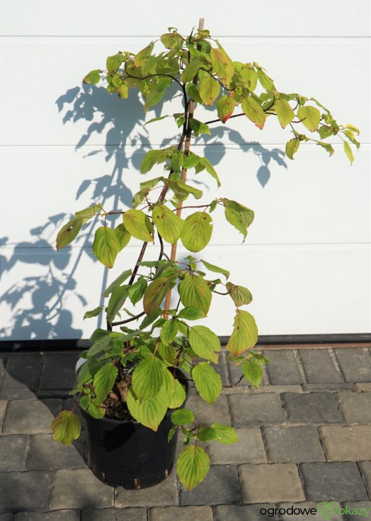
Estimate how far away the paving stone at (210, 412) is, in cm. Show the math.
Edge pixels: (185, 406), (228, 406)
Physical span ≈ 18.7 cm
Span in the image = 228 − 185 = 43 px
Focal length ≈ 650 px
Depth = focal length × physical span / span in the image = 650 × 18.7 / 43 = 282.7 cm
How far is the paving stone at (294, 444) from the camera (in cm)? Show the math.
Edge pixels: (265, 444), (321, 444)
Physical span ≈ 22.7 cm
Span in the image = 321 − 265 = 56 px
Depth = focal length × physical span / span in the image = 650 × 22.7 / 56 = 263.5 cm
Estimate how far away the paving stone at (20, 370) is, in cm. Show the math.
Edge pixels: (0, 372), (40, 372)
Physical span ≈ 18.8 cm
Span in the image = 40 − 0 = 40 px
Depth = focal length × physical span / span in the image = 650 × 18.8 / 40 = 305.5 cm
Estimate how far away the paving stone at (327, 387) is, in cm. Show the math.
Edge pixels: (302, 388), (354, 386)
Physical span ≈ 23.8 cm
Span in the image = √((354 − 302)² + (388 − 386)²) = 52 px
Depth = focal length × physical span / span in the image = 650 × 23.8 / 52 = 297.5 cm
